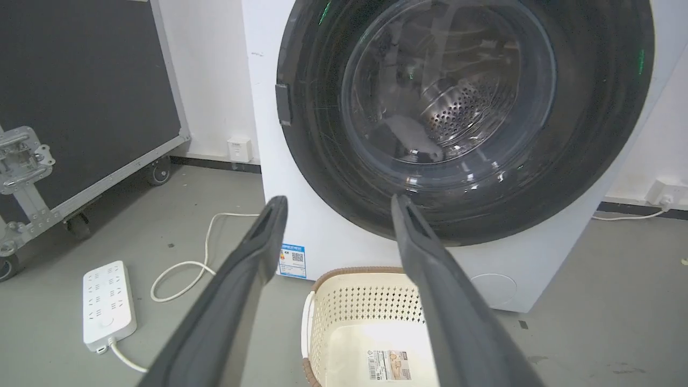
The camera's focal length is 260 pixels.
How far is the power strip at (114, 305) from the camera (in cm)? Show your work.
Actual size: about 11.4 cm
Opposite edges: (83, 311), (132, 303)
Size in pixels = sqrt((132 - 83)^2 + (311 - 303)^2) = 50 px
Depth = focal length * actual size / size in pixels = 260 * 11.4 / 50 = 59.3 cm
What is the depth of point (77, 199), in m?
0.716
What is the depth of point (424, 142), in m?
0.481
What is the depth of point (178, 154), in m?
1.234
